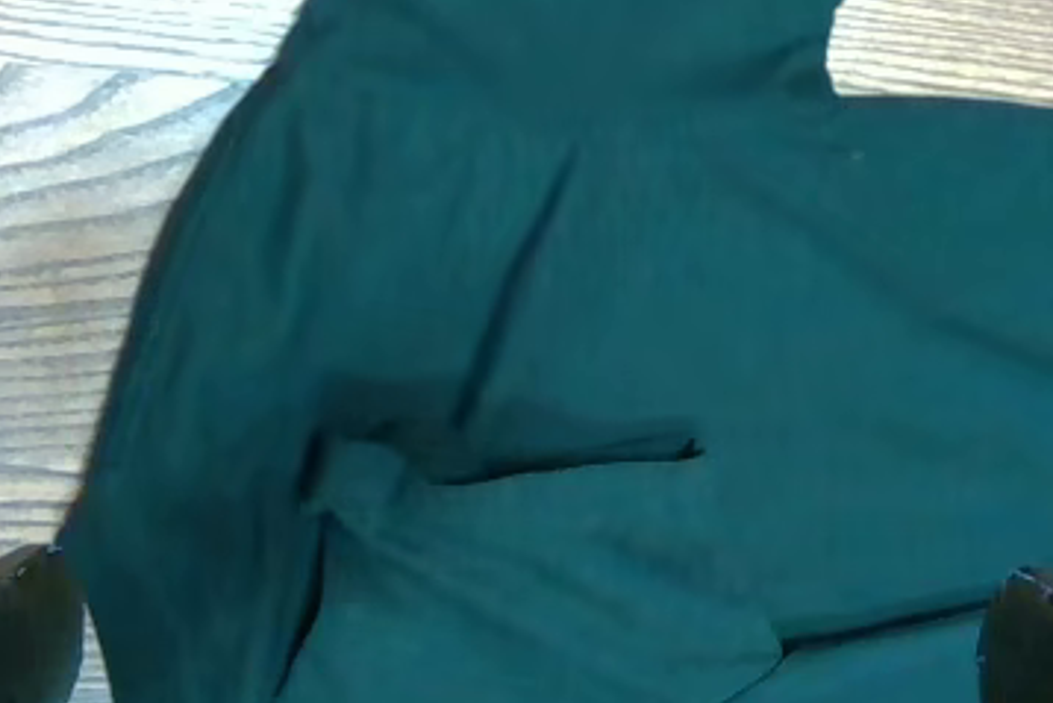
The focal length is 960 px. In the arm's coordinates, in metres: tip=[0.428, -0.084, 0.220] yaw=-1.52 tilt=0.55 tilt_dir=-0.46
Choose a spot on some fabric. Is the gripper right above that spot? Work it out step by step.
Fabric: pixel (657, 354)
Where the gripper would land: (337, 377)
Gap right in the picture ≈ 0.112 m
Gap up in the picture ≈ 0.006 m
Picture right, in the arm's axes = (cos(yaw), sin(yaw)) = (cos(-1.52), sin(-1.52)) = (0.051, -0.999)
Picture up, in the arm's axes = (-sin(yaw), cos(yaw)) = (0.999, 0.051)
Move = gap right × picture right + gap up × picture up = 0.112 × (0.051, -0.999) + 0.006 × (0.999, 0.051) = (0.012, -0.112) m
New position = tip + move = (0.428, -0.084) + (0.012, -0.112) = (0.440, -0.196) m
Distance to move = √(0.012² + (-0.112)²) = 0.113 m
Lined up (within 0.02 m)? 0.113 ≥ 0.02, so no
